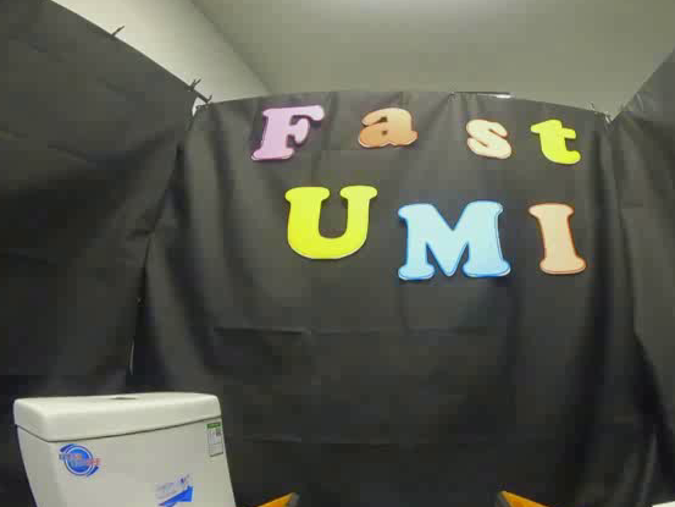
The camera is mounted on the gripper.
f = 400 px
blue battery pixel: Blue battery not found
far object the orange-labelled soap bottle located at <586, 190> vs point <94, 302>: Not in this picture
